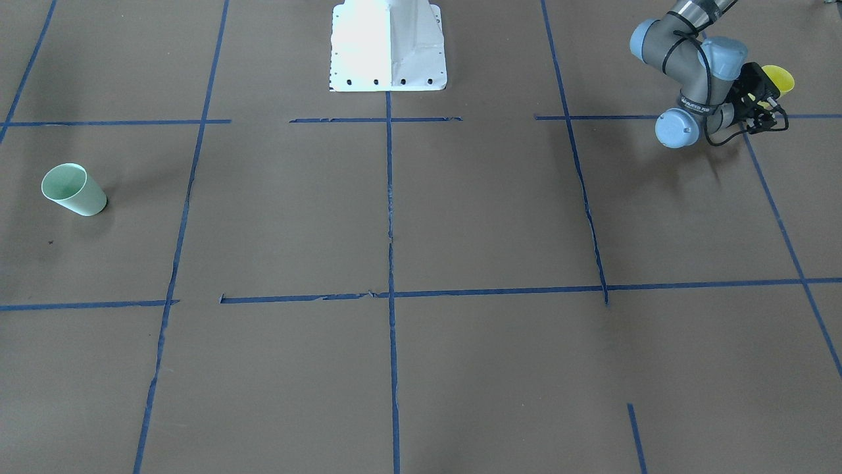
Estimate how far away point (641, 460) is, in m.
0.74
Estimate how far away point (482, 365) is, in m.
0.79
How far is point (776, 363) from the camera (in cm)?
81.4
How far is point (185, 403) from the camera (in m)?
0.75
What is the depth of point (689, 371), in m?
0.80
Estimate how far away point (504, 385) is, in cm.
77.8
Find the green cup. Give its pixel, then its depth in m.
(70, 185), 0.853 m
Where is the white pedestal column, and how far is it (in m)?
(378, 46), 0.995 m
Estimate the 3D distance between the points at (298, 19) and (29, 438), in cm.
99.4
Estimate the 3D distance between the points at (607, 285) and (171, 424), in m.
0.80
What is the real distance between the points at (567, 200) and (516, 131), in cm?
19.5
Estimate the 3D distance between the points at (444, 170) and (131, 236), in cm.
61.9
